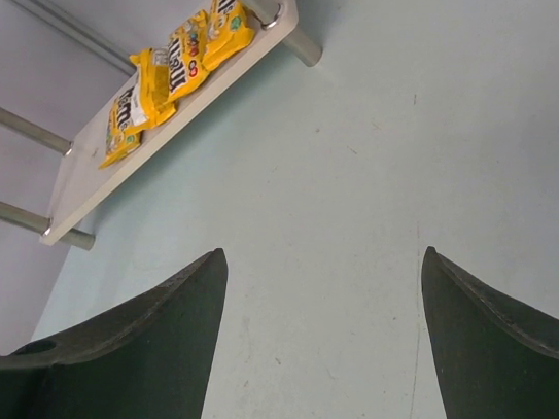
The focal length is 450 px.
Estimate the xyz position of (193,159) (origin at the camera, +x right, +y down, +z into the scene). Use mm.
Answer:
(-109, -65, 587)

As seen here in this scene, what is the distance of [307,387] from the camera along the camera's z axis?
31.6 cm

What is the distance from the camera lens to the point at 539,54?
284mm

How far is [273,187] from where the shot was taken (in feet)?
1.442

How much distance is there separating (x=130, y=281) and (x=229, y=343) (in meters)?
0.230

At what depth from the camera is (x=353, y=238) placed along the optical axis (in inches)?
13.40

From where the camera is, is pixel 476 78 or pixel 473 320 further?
pixel 476 78

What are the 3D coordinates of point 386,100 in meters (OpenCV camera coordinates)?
(0.093, -0.094, 0.375)

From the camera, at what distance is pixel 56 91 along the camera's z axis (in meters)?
0.840

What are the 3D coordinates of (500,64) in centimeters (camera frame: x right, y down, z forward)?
(16.0, -10.5, 30.5)

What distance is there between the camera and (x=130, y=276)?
0.580 m

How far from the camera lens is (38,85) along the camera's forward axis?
82.2 cm

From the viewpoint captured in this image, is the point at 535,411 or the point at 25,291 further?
the point at 25,291

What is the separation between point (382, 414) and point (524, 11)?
29.9 centimetres

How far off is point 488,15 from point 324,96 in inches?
6.53

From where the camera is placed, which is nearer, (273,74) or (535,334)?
(535,334)

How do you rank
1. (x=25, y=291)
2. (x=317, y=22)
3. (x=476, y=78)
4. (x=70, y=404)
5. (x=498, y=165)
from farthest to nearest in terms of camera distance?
(x=25, y=291)
(x=317, y=22)
(x=476, y=78)
(x=498, y=165)
(x=70, y=404)

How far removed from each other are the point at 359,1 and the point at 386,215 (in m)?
0.265

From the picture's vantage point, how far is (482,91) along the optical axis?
0.307 meters

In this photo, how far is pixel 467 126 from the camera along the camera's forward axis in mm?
305

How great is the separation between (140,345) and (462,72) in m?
0.322

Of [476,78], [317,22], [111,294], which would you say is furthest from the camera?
[111,294]

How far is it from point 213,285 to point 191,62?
40.3 cm
